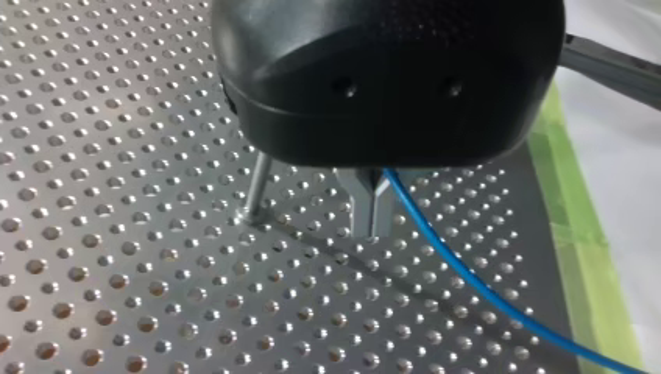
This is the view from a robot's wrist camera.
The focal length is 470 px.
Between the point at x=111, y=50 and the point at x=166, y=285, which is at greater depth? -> the point at x=111, y=50
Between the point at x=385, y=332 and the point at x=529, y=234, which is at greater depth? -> the point at x=529, y=234
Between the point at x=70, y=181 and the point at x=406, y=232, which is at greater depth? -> the point at x=406, y=232
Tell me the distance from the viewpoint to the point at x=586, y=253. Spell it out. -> fourteen inches
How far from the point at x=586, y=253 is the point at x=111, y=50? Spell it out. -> fifteen inches
